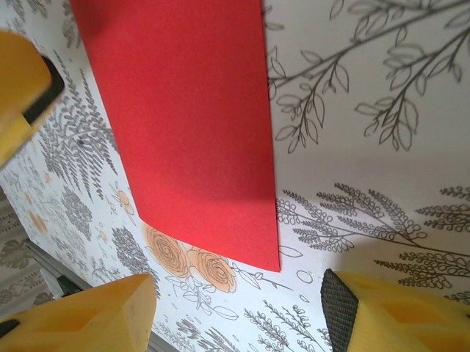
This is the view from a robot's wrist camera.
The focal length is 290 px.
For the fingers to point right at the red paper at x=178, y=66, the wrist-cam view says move up.
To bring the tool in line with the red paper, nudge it left.
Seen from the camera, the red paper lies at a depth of 10.2 centimeters.
